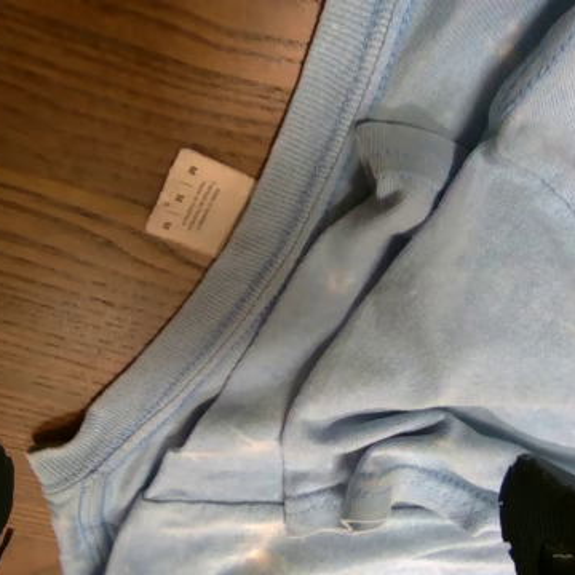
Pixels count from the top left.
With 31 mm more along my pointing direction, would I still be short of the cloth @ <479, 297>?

yes

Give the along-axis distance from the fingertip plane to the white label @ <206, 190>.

0.071 m in the pointing direction.

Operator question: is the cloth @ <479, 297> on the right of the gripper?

yes

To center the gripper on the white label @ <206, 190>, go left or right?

My answer: left.

